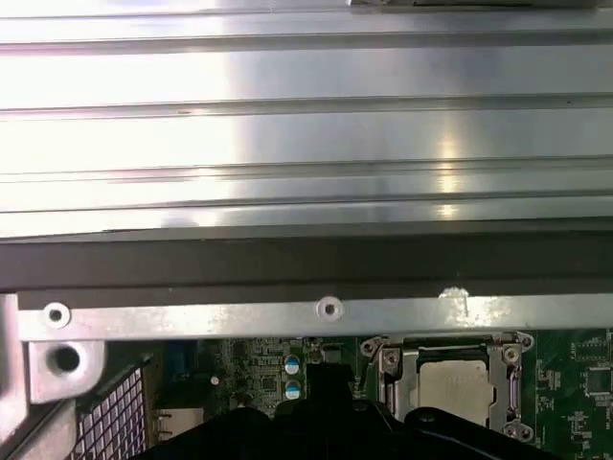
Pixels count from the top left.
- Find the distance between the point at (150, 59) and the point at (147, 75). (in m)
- ~0.009 metres
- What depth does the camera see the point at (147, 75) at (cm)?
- ~22.3 centimetres
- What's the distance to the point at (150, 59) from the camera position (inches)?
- ~8.8 inches
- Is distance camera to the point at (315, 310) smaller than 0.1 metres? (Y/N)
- Y
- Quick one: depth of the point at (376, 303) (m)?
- ~0.071 metres
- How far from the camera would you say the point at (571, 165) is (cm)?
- ~24.0 centimetres
